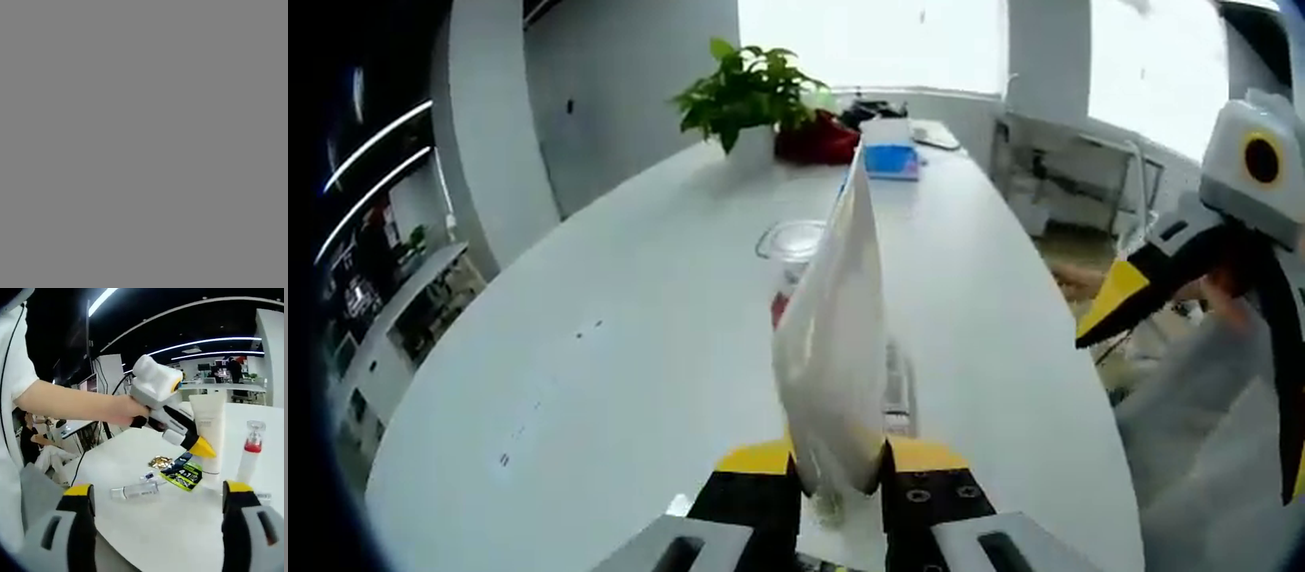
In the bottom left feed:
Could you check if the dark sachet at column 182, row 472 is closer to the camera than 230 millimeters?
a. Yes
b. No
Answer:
b.
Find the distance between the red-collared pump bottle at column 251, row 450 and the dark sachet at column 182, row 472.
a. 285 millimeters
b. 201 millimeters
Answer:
b.
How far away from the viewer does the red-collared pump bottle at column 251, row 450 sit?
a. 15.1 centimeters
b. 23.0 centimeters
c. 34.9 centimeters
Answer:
a.
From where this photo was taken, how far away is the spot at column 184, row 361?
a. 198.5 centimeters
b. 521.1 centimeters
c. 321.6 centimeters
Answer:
b.
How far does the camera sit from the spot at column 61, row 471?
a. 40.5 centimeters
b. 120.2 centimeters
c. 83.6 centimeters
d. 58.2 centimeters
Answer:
b.
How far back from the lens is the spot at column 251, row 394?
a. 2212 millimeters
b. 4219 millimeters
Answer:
a.
